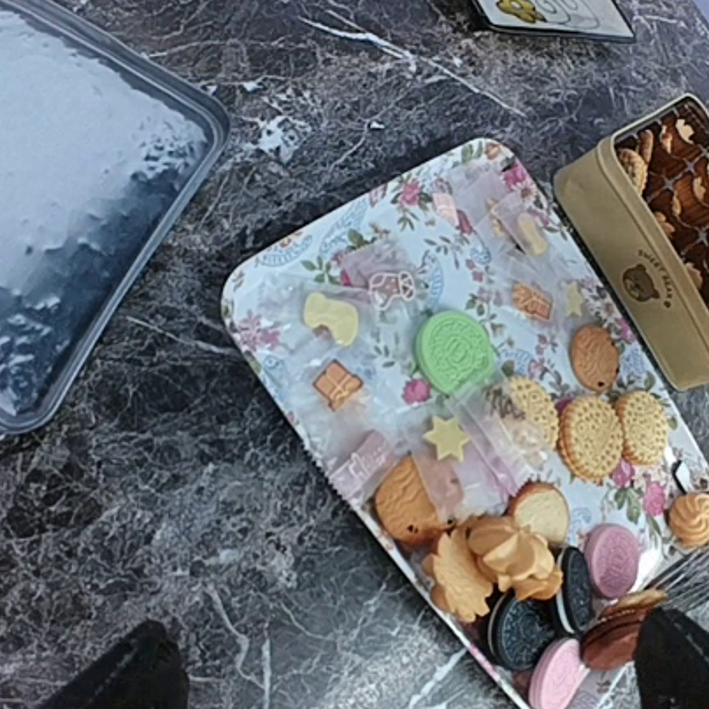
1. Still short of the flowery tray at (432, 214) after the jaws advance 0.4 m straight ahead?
nope
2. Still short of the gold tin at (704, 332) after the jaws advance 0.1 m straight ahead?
yep
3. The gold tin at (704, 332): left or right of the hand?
right
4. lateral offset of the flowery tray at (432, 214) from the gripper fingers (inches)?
0.6 in right
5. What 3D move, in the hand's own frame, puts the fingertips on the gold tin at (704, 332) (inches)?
7.5 in right, 2.1 in down and 10.3 in forward
